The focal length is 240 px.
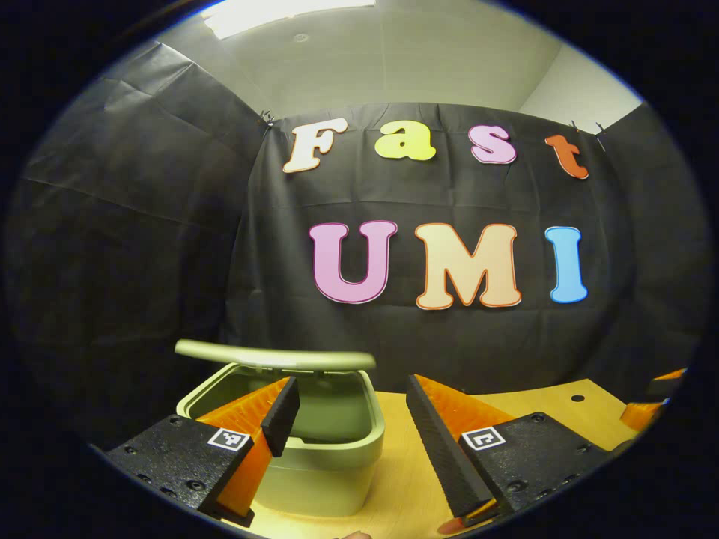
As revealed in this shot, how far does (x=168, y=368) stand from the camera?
1.575 ft

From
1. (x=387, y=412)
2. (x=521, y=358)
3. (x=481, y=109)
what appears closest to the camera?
(x=387, y=412)

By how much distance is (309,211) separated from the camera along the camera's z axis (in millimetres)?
810

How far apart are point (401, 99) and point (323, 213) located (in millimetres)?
755

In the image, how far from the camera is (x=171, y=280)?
537 millimetres

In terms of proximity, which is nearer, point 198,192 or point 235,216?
point 198,192

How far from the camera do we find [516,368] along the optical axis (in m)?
0.59

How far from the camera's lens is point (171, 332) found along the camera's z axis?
52.2 centimetres

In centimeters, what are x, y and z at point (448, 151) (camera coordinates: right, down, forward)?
(32.2, -48.4, 71.6)

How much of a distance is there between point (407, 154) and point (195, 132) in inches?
29.67

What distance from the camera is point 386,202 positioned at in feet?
2.45

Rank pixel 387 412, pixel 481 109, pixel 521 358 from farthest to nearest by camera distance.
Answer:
pixel 481 109 → pixel 521 358 → pixel 387 412

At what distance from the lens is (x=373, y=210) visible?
0.75 m

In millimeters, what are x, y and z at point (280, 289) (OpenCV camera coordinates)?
(-282, 80, 809)

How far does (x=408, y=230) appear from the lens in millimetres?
719

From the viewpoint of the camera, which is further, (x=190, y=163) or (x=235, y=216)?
(x=235, y=216)

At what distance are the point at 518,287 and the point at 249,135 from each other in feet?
4.04

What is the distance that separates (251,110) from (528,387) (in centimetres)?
168.0

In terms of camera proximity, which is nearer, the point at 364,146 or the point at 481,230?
the point at 481,230

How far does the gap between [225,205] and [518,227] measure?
3.381 feet

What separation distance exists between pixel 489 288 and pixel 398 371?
0.41m

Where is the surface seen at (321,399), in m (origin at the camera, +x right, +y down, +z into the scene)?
(-0.054, 0.213, 0.292)

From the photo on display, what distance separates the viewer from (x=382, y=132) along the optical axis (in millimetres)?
787
